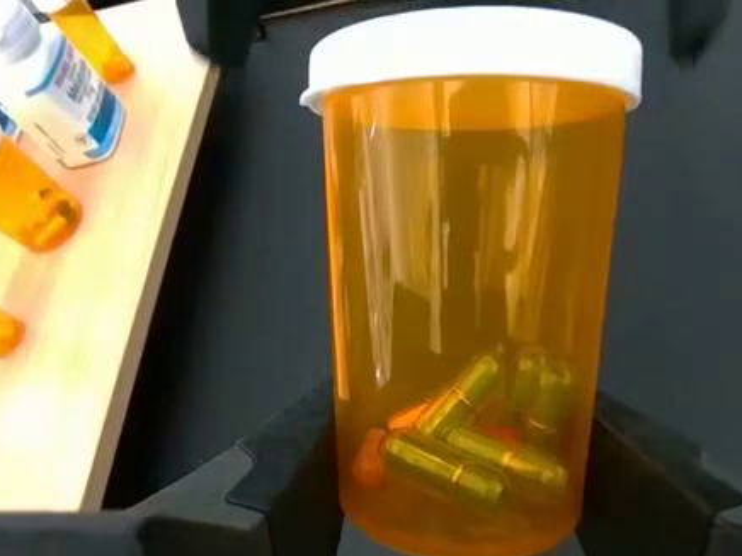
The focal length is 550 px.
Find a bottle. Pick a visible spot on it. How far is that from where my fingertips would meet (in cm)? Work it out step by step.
Where the fingertips would meet: pixel (448, 407), depth ≈ 11.0 cm
Bottle: pixel (62, 102), depth ≈ 29.5 cm
Forward = object depth - fingertip depth = 29.5 - 11.0 = 18.5 cm
Right of the fingertips ≈ -19.1 cm
Down from the fingertips ≈ -13.2 cm
Total distance = √(forward² + right² + down²) = √(18.5² + (-19.1)² + (-13.2)²) = 29.7 cm
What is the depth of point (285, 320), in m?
0.298
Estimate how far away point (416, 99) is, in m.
0.066
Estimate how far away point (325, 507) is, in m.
0.081
